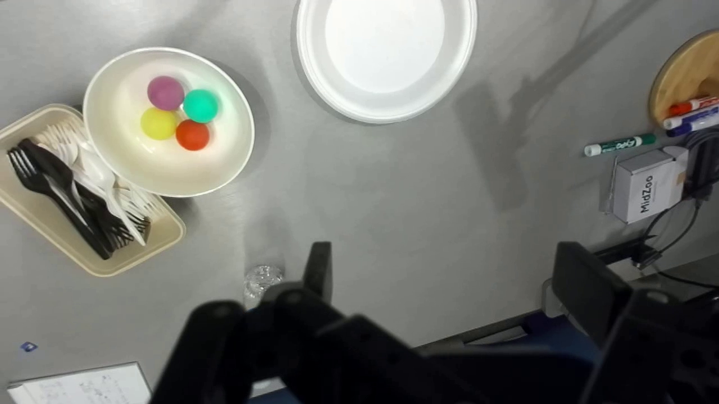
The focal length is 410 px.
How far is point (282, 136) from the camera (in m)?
0.562
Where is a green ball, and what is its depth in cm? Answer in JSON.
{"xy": [200, 106], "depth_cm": 48.0}
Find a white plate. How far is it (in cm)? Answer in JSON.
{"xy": [388, 45], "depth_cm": 52.6}
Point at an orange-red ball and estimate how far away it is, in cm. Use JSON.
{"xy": [192, 134], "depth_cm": 49.7}
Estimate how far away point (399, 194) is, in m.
0.645
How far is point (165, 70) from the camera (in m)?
0.481
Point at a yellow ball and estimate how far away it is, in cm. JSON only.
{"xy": [159, 124], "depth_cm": 48.7}
